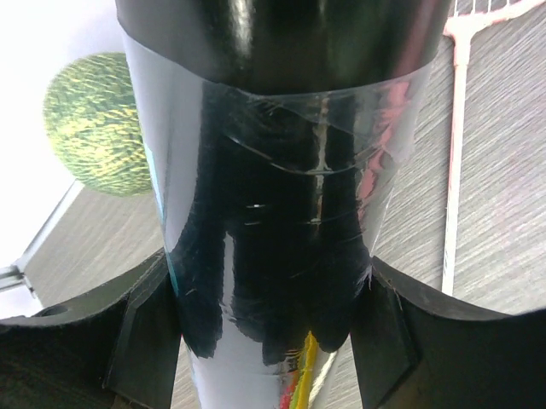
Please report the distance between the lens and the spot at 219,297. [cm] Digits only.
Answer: 8.9
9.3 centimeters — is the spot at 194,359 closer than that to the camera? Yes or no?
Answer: No.
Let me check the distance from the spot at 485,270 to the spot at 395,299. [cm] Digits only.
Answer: 20.1
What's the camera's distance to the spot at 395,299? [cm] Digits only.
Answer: 8.3
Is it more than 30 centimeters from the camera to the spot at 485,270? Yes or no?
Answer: No.
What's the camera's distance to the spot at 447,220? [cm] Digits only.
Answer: 24.3
